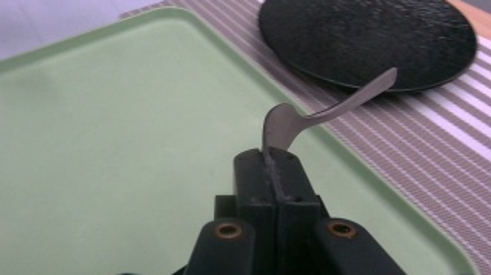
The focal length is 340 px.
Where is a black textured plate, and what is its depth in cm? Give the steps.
Pixel: (350, 25)
Edges: (258, 21), (476, 42)
Span in the image = √((476 − 258)² + (42 − 21)²) = 219 px
Real span ≈ 20.2 cm
Depth = focal length × real span / span in the image = 340 × 20.2 / 219 = 31.4 cm
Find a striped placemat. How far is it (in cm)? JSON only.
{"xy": [459, 142], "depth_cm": 26.3}
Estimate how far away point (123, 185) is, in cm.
23.9
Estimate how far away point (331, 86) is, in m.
0.303
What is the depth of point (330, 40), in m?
0.332
